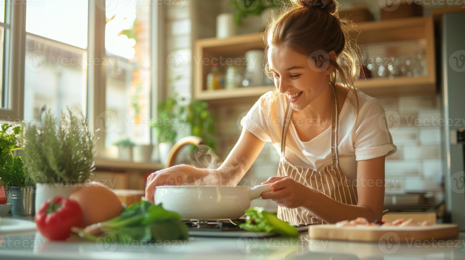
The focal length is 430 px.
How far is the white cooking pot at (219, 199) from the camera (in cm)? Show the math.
Opposite edges: (154, 192), (269, 190)
Real size ≈ 22.8 cm
Size in the image = √((269 − 154)² + (192 − 190)²) = 115 px
Distance from the camera = focal length × real size ÷ size in the image = 430 × 22.8 ÷ 115 = 85.3 cm
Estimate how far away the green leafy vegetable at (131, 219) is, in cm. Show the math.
Opposite edges: (72, 231), (185, 224)
Real size ≈ 17.7 cm
Size in the image = √((185 − 72)² + (231 − 224)²) = 113 px
Distance from the camera = focal length × real size ÷ size in the image = 430 × 17.7 ÷ 113 = 67.4 cm
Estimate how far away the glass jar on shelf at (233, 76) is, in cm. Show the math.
Opposite edges: (234, 65), (234, 88)
Real size ≈ 17.3 cm
Size in the image = 88 − 65 = 23 px
Distance from the camera = focal length × real size ÷ size in the image = 430 × 17.3 ÷ 23 = 323.4 cm
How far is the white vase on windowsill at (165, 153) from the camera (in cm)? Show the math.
Opposite edges: (170, 142), (162, 164)
Real size ≈ 17.9 cm
Size in the image = √((170 − 162)² + (164 − 142)²) = 23 px
Distance from the camera = focal length × real size ÷ size in the image = 430 × 17.9 ÷ 23 = 334.7 cm
